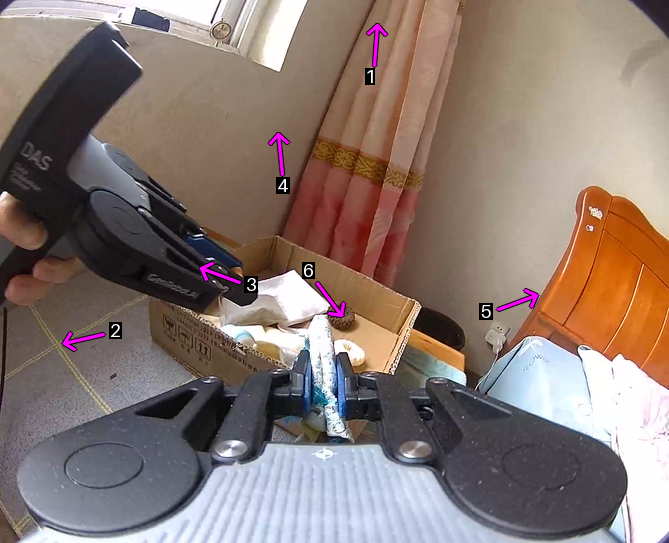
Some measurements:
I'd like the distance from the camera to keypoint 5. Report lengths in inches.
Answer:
41.6
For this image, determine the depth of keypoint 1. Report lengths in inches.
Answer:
25.9
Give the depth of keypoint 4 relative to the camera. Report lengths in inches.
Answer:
26.8
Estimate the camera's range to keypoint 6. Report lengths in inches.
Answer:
17.0
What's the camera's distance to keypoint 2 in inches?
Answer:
10.1
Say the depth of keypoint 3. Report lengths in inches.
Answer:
5.2
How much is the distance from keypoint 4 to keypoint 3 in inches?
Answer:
25.9
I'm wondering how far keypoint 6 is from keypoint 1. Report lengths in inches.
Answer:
33.2
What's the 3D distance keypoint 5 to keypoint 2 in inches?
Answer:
55.4
